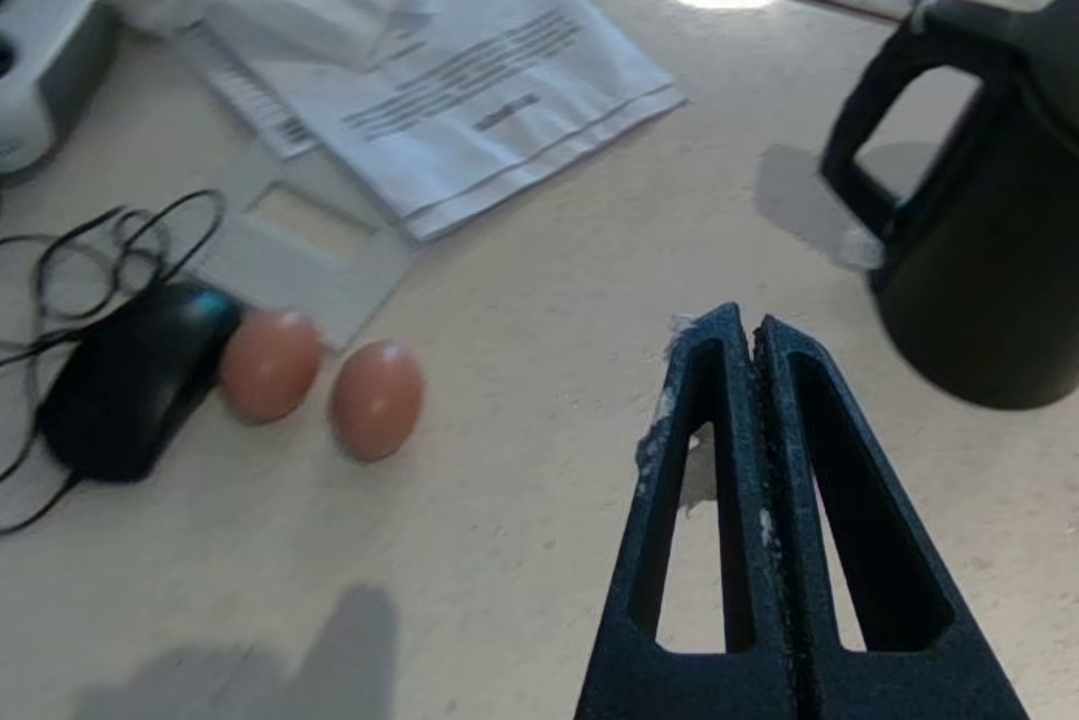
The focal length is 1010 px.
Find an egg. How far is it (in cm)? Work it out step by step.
Pixel: (376, 392)
Edges: (354, 456), (398, 345)
Span in pixels = √((398 - 354)² + (456 - 345)²) = 119 px
Physical span ≈ 5.8 cm
Depth = focal length × physical span / span in pixels = 1010 × 5.8 / 119 = 49.2 cm
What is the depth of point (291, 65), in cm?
62.2
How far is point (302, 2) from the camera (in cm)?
63.3
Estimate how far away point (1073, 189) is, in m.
0.441
